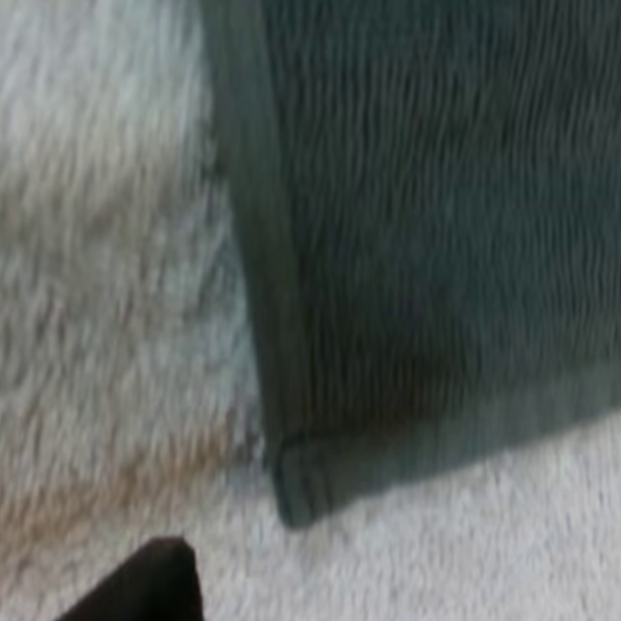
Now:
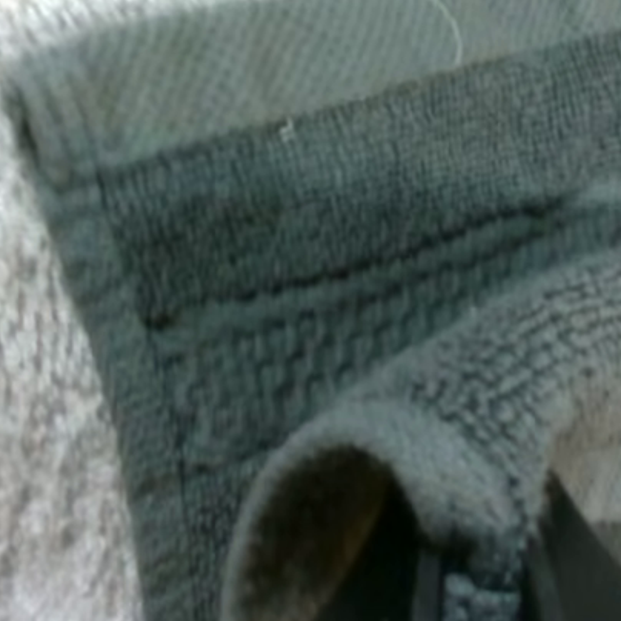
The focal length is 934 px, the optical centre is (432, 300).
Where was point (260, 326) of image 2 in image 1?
moved
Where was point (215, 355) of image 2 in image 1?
moved
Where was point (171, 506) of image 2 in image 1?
moved
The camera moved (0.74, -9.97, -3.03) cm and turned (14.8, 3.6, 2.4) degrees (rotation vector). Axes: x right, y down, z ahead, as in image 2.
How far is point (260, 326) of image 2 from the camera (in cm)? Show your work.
In image 1: it moved, so can't triangulate
Estimated depth ≈ 11.4 cm
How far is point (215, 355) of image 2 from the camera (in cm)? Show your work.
In image 1: it moved, so can't triangulate
Estimated depth ≈ 11.1 cm
